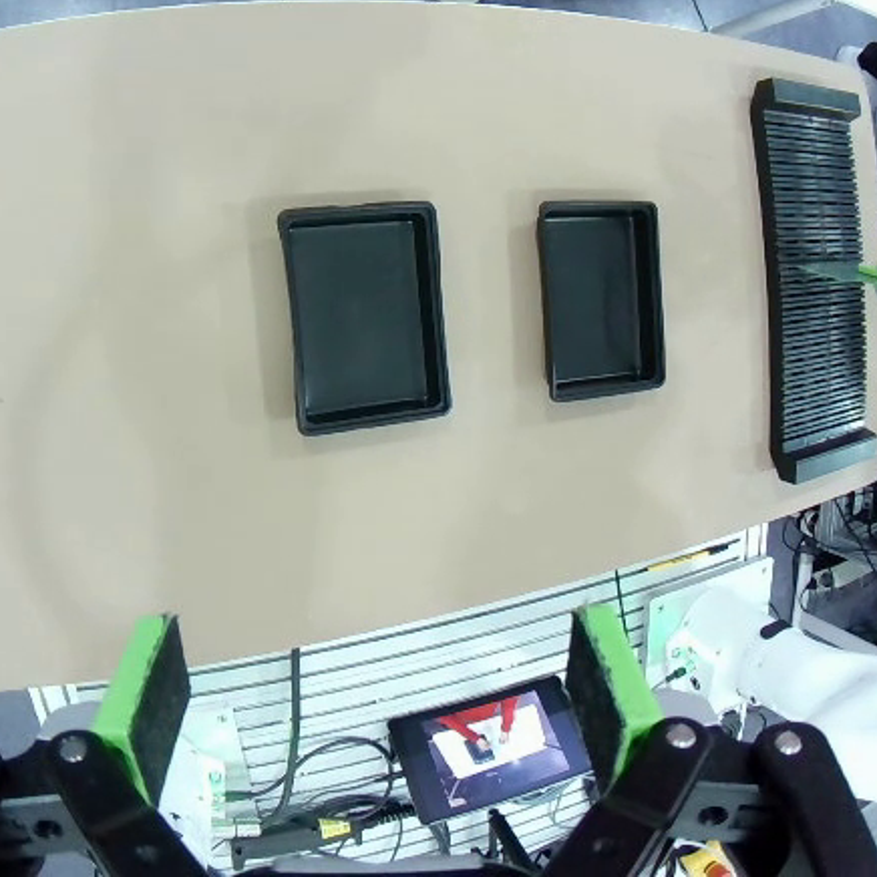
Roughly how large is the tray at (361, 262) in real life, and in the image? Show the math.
True size ≈ 18.9 cm
Edge pixels: (355, 207), (376, 425)
Size in the image = √((376 − 355)² + (425 − 207)²) = 219 px
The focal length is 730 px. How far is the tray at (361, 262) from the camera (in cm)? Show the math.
Distance from the camera = focal length × true size / size in the image = 730 × 18.9 / 219 = 63.0 cm
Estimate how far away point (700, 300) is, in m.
0.74
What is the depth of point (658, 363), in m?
0.70
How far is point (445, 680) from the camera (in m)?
0.88
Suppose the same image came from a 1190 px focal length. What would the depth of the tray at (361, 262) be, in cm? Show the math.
Distance from the camera = focal length × true size / size in the image = 1190 × 18.9 / 219 = 102.7 cm
